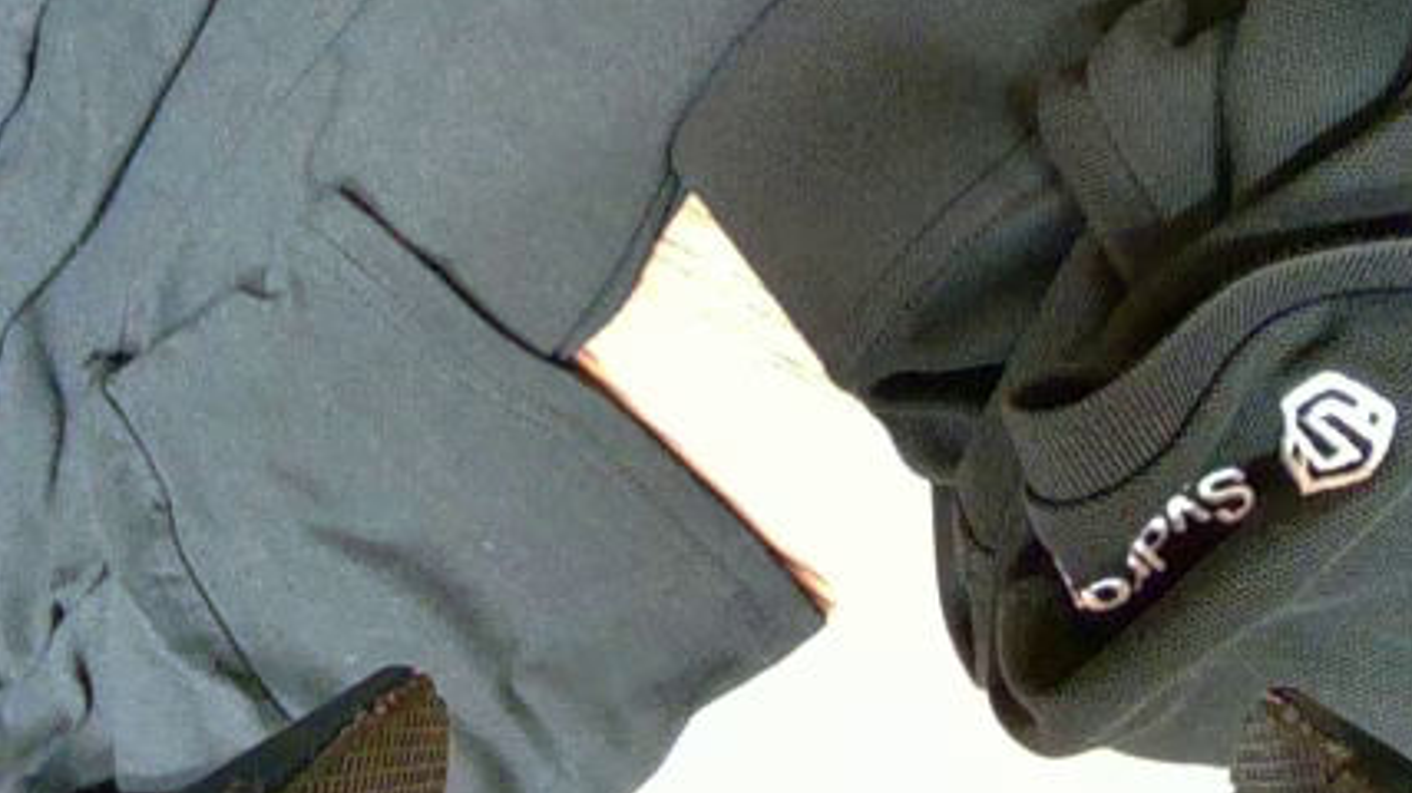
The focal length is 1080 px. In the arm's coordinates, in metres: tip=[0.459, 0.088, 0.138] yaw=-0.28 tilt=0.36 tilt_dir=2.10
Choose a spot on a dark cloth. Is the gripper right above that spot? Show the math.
Dark cloth: pixel (1317, 77)
Where the gripper would land: (1017, 377)
Error right in the picture: about 0.046 m
Error up in the picture: about 0.059 m
Picture right, in the arm's axes = (cos(yaw), sin(yaw)) = (cos(-0.28), sin(-0.28)) = (0.961, -0.276)
Picture up, in the arm's axes = (-sin(yaw), cos(yaw)) = (0.276, 0.961)
Move = error right * picture right + error up * picture up = 0.046 * (0.961, -0.276) + 0.059 * (0.276, 0.961) = (0.060, 0.044) m
New position = tip + move = (0.459, 0.088) + (0.060, 0.044) = (0.519, 0.132) m
Distance to move = sqrt(0.060^2 + 0.044^2) = 0.074 m
Lined up (within 0.02 m)? 0.074 >= 0.02, so no
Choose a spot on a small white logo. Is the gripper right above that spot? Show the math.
Small white logo: pixel (1340, 414)
Where the gripper would land: (1017, 377)
Error right in the picture: about 0.051 m
Error up in the picture: about 0.015 m (measured parallel to the ground, though from here the point appears below the landing spot)
Picture right, in the arm's axes = (cos(yaw), sin(yaw)) = (cos(-0.28), sin(-0.28)) = (0.961, -0.276)
Picture up, in the arm's axes = (-sin(yaw), cos(yaw)) = (0.276, 0.961)
Move = error right * picture right + error up * picture up = 0.051 * (0.961, -0.276) + 0.015 * (0.276, 0.961) = (0.053, 0.000) m
New position = tip + move = (0.459, 0.088) + (0.053, 0.000) = (0.512, 0.088) m
Distance to move = sqrt(0.053^2 + 0.000^2) = 0.053 m
Lined up (within 0.02 m)? 0.053 >= 0.02, so no
